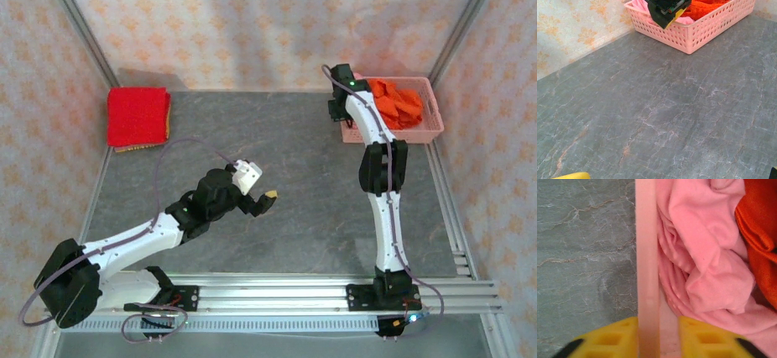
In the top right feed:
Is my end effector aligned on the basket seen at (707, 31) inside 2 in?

No

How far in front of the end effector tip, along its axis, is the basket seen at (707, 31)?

17.1 in

